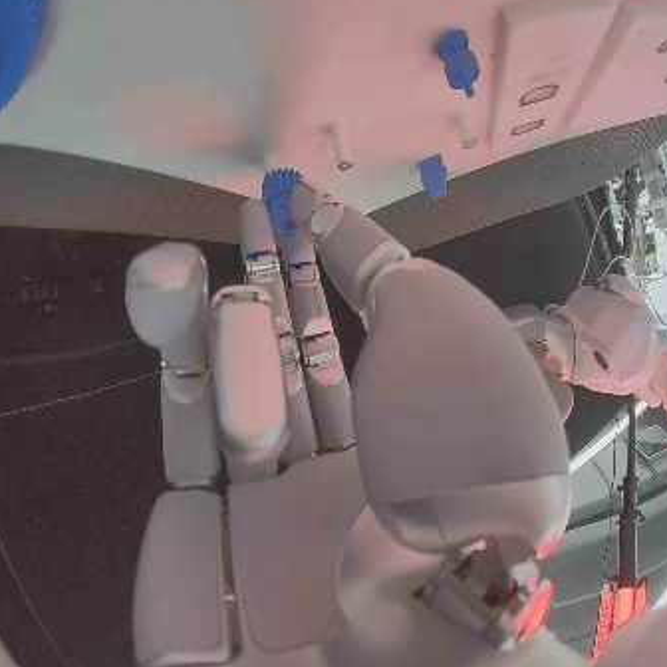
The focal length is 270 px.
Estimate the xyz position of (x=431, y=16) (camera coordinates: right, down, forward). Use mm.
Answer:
(33, -91, 64)

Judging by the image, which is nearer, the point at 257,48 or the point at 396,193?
the point at 257,48

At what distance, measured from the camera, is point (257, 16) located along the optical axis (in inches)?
2.25

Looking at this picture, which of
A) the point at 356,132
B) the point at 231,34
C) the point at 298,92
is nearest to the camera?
the point at 231,34

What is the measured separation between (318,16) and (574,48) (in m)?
0.122

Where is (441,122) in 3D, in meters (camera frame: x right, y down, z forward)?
(0.065, -0.103, 0.133)

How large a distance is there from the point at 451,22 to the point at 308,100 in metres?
0.066

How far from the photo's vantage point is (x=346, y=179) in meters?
0.188

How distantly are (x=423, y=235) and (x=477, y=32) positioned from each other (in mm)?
419

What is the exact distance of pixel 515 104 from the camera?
104 millimetres

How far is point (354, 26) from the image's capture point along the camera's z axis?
0.067 meters

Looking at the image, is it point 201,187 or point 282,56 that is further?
point 201,187

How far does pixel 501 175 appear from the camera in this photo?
24.5 cm

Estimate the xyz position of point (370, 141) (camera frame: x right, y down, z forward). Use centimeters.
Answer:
(2.1, -9.4, 14.5)

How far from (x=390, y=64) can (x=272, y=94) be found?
51 mm

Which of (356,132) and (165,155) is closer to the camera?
(165,155)

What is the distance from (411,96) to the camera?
0.108 meters

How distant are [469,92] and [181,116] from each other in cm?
11.9

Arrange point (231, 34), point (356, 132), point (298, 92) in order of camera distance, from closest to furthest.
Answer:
point (231, 34)
point (298, 92)
point (356, 132)

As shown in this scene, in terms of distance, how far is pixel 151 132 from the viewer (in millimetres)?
88

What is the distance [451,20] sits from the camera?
0.212ft

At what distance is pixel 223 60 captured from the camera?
0.227 feet

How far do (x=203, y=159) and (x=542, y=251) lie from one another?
37.07 inches
